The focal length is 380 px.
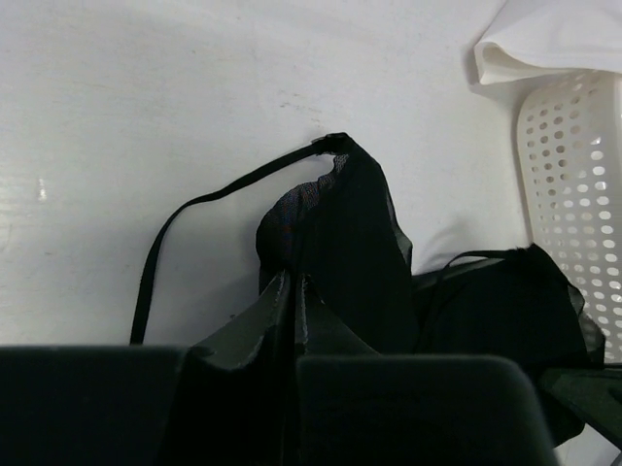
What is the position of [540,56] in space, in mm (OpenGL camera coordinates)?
(166, 128, -270)

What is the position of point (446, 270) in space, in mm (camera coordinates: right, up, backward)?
(96, -25, -267)

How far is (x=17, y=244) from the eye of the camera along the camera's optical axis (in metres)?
0.130

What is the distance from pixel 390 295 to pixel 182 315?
0.101 meters

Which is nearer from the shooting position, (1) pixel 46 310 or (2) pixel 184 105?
(1) pixel 46 310

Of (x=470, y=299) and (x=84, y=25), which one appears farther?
(x=470, y=299)

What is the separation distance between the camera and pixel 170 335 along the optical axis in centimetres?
16.1

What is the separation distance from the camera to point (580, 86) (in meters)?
0.281

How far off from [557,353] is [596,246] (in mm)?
114

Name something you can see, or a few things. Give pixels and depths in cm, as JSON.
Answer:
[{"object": "bra", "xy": [360, 243], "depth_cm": 18.7}, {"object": "thin strap", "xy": [217, 194], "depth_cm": 17.4}]

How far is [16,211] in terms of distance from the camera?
5.13 inches

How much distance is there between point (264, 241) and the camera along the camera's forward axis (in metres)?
0.171

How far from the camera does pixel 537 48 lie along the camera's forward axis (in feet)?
0.889

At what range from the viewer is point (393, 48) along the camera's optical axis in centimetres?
24.8

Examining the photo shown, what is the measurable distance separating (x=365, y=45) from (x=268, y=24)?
0.229ft

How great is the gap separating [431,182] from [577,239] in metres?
0.148

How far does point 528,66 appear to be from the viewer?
274mm

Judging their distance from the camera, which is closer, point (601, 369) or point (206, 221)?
point (206, 221)
